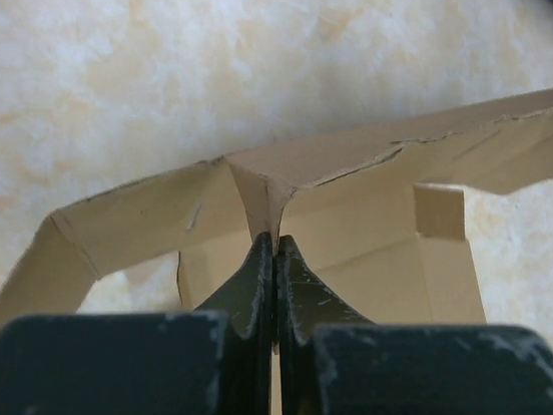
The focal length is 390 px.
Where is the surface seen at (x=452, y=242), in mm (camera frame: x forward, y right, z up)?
(443, 200, -39)

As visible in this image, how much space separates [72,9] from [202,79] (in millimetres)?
127

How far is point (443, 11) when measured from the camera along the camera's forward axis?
1.452 ft

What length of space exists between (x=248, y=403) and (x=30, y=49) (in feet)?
1.25

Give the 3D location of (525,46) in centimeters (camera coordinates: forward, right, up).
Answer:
(47.5, 31.1, 20.0)

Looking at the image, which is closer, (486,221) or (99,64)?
(99,64)

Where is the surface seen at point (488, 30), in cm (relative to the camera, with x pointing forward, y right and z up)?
(46.0, 25.6, 21.3)

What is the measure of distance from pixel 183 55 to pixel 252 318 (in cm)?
34.5

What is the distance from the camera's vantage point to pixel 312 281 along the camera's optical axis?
0.327ft

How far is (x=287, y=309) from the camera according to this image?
8.4 centimetres

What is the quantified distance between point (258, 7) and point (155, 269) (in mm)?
275

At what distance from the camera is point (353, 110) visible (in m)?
0.41

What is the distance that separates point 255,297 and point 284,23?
1.205 ft

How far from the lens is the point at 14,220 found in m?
0.33

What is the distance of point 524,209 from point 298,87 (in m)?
0.32

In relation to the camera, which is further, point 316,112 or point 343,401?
point 316,112

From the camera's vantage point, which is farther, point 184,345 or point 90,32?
point 90,32

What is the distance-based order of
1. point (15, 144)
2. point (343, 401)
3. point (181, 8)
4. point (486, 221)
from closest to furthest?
point (343, 401) < point (15, 144) < point (181, 8) < point (486, 221)

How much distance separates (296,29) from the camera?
0.40 m

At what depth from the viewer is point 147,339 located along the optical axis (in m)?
0.03

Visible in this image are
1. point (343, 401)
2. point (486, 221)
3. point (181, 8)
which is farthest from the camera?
point (486, 221)

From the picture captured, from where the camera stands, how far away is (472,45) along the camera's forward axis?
0.45 meters

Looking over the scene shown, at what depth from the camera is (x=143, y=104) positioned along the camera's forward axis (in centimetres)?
35.8
